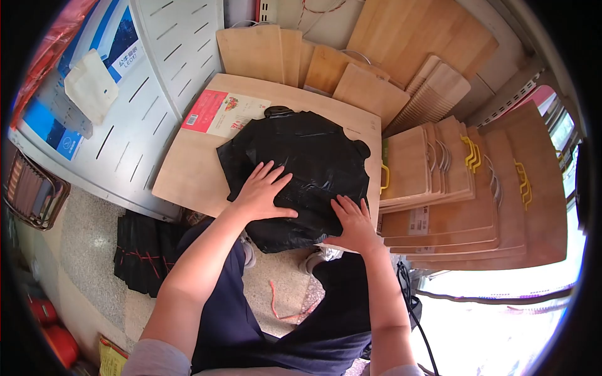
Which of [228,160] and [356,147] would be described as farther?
[356,147]

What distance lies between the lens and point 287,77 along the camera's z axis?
67.9 cm

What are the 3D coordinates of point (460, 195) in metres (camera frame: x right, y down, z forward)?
(0.490, 0.024, 0.424)

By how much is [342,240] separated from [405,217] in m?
0.424

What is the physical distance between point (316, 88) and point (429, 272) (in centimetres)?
97.3

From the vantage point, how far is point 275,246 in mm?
464

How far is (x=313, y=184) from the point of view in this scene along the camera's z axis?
495 millimetres

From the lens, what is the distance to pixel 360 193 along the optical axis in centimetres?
51.2

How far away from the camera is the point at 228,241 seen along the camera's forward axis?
1.131 feet

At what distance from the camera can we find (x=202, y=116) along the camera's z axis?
0.547 meters

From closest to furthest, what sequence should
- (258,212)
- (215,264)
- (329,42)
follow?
(215,264) → (258,212) → (329,42)

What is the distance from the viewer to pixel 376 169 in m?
0.579

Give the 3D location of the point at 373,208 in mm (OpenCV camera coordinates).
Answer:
(223, 64, 533)

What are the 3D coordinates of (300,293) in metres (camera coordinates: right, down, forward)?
(0.016, 0.488, 0.785)

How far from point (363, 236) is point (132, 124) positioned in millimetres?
625

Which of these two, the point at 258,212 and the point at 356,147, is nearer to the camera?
the point at 258,212

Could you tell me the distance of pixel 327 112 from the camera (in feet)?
2.027

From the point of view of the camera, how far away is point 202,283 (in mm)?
285

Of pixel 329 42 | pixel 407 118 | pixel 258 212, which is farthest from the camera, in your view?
pixel 407 118

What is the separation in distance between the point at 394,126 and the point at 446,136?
10.23 inches

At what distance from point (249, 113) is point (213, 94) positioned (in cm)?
16.4

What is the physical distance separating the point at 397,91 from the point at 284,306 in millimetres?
994

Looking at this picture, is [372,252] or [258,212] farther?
[258,212]
